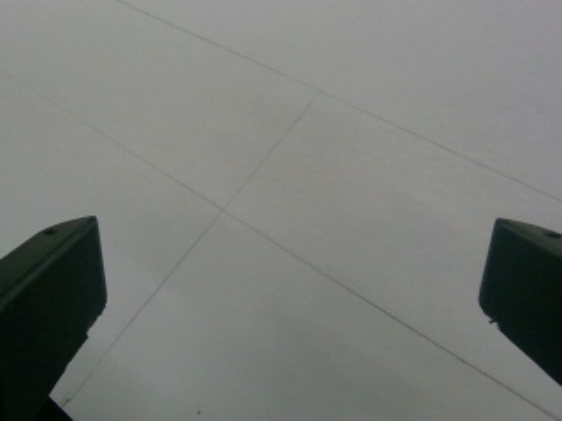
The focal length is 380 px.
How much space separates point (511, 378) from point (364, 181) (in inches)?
4.05

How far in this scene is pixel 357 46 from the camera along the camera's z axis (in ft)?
0.785

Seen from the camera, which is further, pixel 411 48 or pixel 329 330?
pixel 411 48

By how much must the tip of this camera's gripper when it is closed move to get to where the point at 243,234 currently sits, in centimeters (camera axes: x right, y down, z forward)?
(-2.0, 0.3, 7.2)

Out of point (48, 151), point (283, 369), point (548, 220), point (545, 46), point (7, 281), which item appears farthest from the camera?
point (545, 46)

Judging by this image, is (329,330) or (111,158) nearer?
(329,330)

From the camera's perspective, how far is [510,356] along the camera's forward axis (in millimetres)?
160

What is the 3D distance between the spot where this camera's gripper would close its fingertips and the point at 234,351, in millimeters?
73

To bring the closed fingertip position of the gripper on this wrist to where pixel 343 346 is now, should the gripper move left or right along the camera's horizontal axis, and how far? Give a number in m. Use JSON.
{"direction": "right", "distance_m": 0.025}

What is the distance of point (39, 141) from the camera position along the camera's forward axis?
211 millimetres

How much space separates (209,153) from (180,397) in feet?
0.393

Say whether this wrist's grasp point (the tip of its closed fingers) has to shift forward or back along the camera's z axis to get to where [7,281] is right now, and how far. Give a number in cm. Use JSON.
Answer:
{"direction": "back", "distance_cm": 5.4}

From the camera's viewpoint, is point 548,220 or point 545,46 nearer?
point 548,220

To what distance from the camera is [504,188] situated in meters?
0.194

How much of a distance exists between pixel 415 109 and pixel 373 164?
0.044m

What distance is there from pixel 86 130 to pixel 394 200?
175 mm

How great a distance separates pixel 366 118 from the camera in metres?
0.214

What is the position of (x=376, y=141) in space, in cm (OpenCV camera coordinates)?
(5.0, -3.7, 20.7)

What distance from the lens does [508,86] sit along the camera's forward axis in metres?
0.222

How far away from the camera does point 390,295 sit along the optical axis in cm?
17.1

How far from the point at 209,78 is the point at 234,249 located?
11.3 centimetres

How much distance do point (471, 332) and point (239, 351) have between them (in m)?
0.097

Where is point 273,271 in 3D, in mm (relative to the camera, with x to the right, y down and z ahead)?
(-4, 28, 176)

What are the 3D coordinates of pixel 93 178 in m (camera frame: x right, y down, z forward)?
(-0.102, -0.018, 0.200)

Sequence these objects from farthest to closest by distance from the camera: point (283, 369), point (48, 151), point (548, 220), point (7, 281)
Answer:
point (48, 151)
point (548, 220)
point (283, 369)
point (7, 281)

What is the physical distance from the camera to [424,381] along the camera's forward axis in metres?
0.155

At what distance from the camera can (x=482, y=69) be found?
0.229 meters
